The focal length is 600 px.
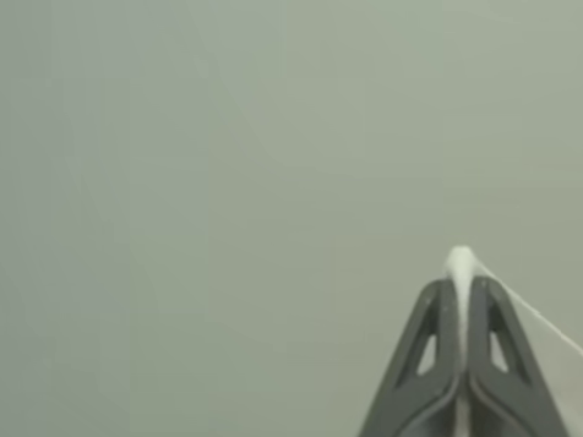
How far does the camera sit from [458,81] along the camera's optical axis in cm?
55.3

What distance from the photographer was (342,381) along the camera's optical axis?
59.2 cm

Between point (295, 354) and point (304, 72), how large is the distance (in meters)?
0.27

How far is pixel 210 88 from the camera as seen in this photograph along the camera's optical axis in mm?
580

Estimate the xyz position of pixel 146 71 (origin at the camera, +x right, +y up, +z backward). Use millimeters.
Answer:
(-123, 129, -584)

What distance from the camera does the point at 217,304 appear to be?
1.960 feet

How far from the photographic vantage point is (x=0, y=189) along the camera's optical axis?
1.983 ft

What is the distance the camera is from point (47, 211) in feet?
1.98

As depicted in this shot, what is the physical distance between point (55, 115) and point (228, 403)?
0.30 m

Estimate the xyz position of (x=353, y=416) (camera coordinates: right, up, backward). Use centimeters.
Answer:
(6.0, -20.0, -59.4)

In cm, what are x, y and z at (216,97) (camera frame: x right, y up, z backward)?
(-6.4, 10.8, -58.0)

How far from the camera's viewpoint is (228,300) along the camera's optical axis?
0.60m

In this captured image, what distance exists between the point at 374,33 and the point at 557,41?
0.568 ft

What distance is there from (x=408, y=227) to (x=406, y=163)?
61mm

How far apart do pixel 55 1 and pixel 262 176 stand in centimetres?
22.7

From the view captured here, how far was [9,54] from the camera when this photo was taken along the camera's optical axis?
0.59 meters

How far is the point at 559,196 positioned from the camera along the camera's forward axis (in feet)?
1.81

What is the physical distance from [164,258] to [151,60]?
0.18 metres

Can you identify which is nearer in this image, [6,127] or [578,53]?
[578,53]
